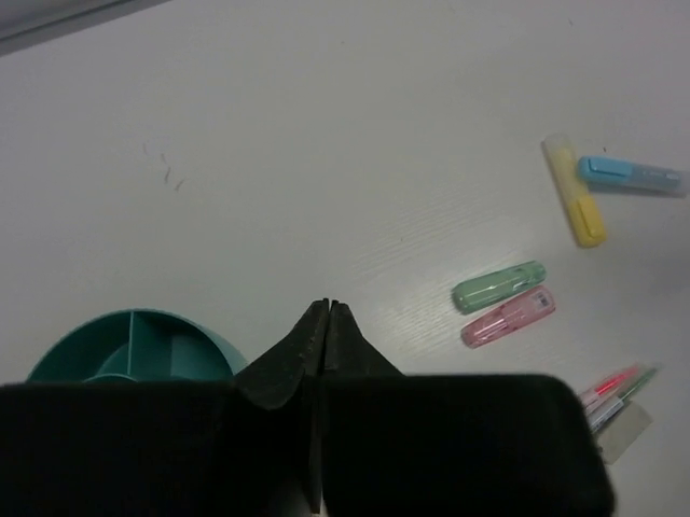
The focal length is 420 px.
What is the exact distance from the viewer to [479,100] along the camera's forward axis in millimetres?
442

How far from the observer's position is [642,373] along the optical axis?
0.36 metres

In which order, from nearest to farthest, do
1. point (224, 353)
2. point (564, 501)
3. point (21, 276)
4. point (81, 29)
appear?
point (564, 501)
point (224, 353)
point (21, 276)
point (81, 29)

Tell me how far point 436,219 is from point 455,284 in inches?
2.59

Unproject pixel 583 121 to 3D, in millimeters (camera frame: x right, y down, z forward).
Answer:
(244, -144, 435)

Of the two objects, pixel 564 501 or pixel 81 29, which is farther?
pixel 81 29

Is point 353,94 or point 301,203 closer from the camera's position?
point 301,203

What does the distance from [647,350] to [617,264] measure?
0.08 meters

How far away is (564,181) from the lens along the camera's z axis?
0.41 m

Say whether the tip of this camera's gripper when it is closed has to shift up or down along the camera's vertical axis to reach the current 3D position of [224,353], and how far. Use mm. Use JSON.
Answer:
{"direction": "down", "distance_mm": 46}

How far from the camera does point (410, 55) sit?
460 millimetres

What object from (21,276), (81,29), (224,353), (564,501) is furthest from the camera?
(81,29)

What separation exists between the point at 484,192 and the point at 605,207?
11.8 cm

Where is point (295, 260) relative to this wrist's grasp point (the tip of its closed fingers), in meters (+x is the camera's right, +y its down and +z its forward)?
(-0.042, -0.018, 0.241)

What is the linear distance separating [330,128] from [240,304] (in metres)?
0.20

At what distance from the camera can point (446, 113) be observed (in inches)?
17.22

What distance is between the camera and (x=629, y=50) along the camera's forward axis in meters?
0.46

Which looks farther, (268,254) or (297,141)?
(297,141)

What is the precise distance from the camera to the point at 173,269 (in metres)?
0.39

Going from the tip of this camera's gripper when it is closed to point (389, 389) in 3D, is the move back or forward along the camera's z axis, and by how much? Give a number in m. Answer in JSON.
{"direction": "back", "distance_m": 0.116}

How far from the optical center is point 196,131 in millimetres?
431

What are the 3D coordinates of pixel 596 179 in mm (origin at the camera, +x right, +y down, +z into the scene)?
(233, -75, 395)

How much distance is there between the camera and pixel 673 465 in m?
0.34

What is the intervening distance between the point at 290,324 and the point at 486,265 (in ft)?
0.61

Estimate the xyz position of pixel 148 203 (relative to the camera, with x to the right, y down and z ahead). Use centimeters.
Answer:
(-19.5, -5.5, 40.8)

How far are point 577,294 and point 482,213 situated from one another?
0.368ft

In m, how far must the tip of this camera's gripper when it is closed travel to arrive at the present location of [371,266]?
0.24
